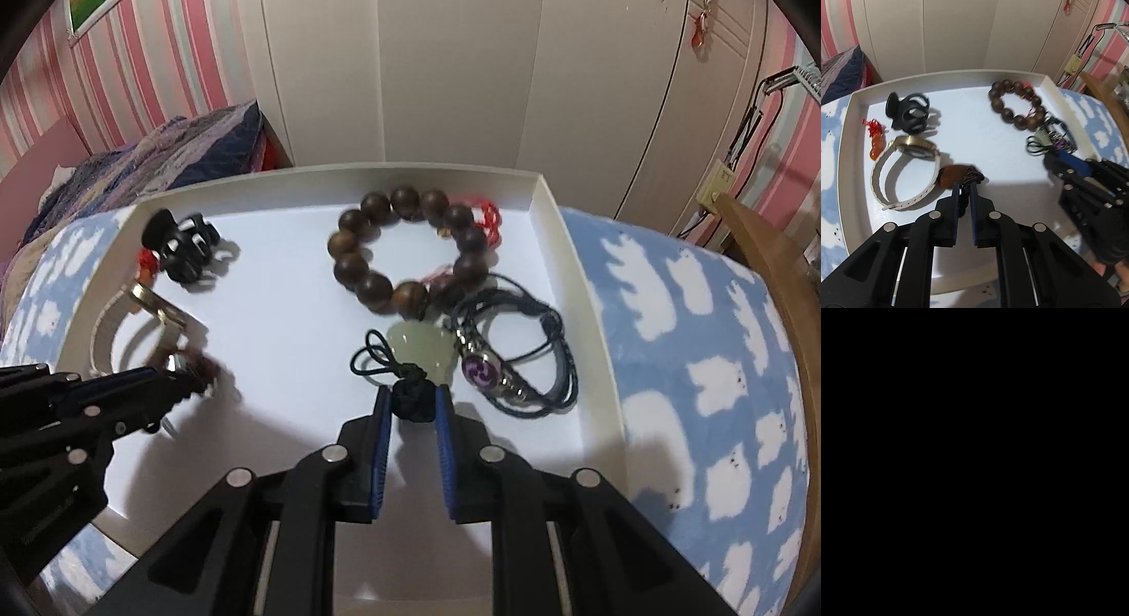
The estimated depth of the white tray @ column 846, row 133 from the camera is 11.7 cm.
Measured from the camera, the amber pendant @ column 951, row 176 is 14.0 cm away.
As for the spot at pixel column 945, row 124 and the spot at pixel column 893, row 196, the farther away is the spot at pixel column 945, row 124.
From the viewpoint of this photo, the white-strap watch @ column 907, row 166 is 14.7 cm away.
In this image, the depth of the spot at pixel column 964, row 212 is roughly 13.5 cm.
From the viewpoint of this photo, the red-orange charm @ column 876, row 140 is 14.1 cm away.
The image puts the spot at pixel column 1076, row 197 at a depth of 8.9 cm.
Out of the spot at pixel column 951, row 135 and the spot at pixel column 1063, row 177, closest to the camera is the spot at pixel column 1063, row 177.
